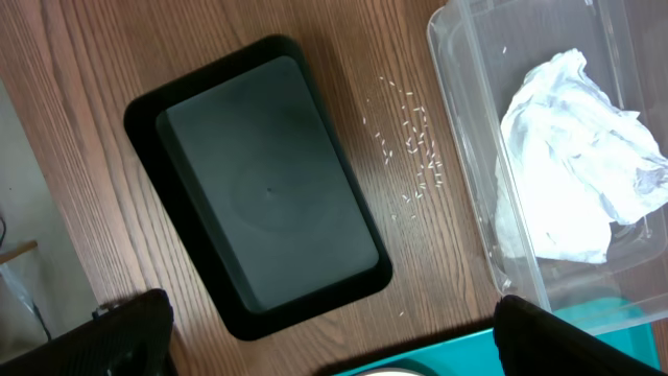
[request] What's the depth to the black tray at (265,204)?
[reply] 374 millimeters.
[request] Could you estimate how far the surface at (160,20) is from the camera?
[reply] 348 millimeters.
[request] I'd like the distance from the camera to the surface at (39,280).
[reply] 1217 millimeters.
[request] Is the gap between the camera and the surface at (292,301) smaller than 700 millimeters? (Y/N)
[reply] Y.
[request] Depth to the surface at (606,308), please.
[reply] 375 millimeters.
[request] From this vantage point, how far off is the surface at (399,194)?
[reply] 371 millimeters.
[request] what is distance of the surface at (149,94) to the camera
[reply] 330 millimeters.
